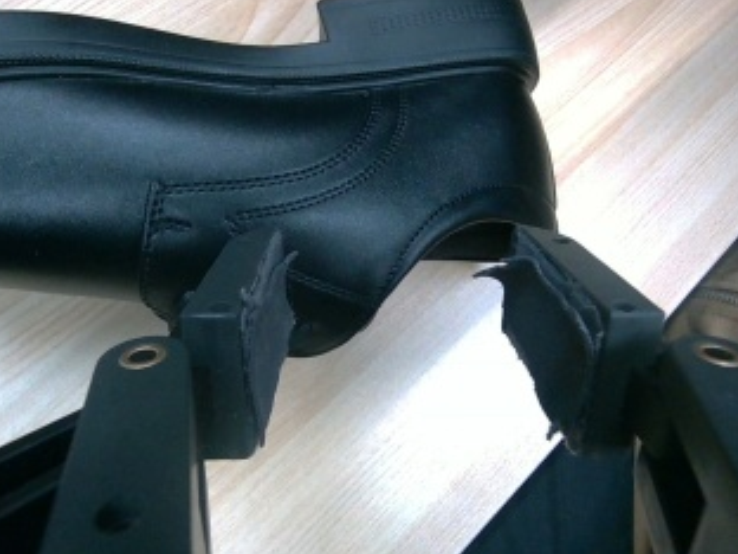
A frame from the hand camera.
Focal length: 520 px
The z-distance from the camera to point (521,91) is 168 mm.
Out of point (654,24) and point (519,394), the one further from the camera is point (654,24).
Given point (100,294) and point (646,446), the farther one from the lens is point (100,294).
The depth at point (53,240) is 131 mm.
Relative to the camera, point (242,401) sits at a depth of 81 mm.
